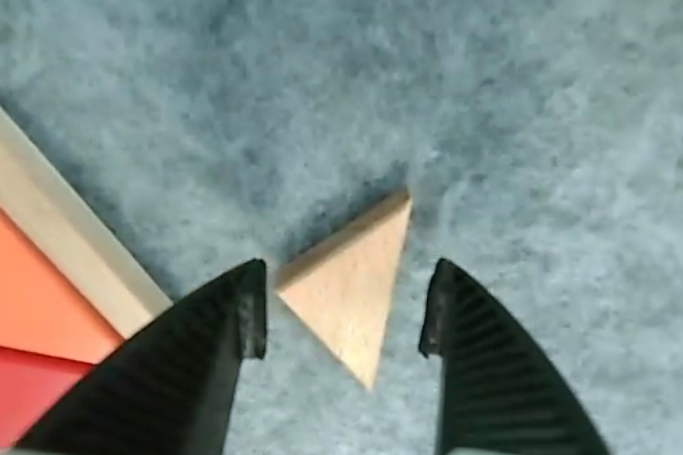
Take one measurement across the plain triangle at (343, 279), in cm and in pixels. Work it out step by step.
True size ~ 2.4 cm
Endpoints: (282, 267), (392, 290)
Apparent size = sqrt((392 - 282)**2 + (290 - 267)**2) = 112 px
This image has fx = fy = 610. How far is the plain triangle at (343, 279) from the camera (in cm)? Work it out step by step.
Distance = focal length * true size / apparent size = 610 * 2.4 / 112 = 13.1 cm
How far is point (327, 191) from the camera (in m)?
0.127
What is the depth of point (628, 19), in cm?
11.2
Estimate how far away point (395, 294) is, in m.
0.137
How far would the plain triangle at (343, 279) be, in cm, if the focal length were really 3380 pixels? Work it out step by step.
Distance = focal length * true size / apparent size = 3380 * 2.4 / 112 = 72.4 cm
